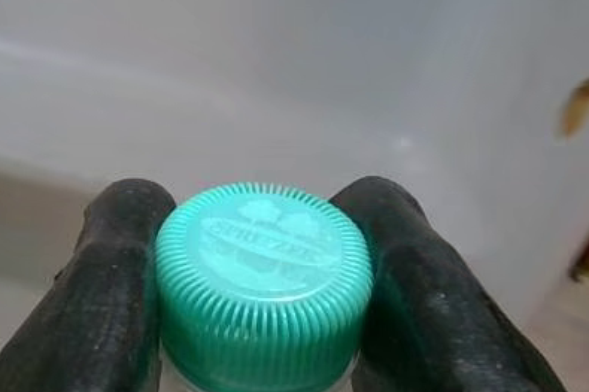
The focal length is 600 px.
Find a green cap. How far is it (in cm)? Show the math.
Position in the image: (264, 274)
Edge pixels: (160, 295), (369, 295)
Size in the image = 369 − 160 = 209 px
True size ≈ 2.7 cm
Distance from the camera = focal length × true size / size in the image = 600 × 2.7 / 209 = 7.8 cm
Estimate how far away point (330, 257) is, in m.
0.08
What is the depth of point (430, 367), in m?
0.06
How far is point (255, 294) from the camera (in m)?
0.07
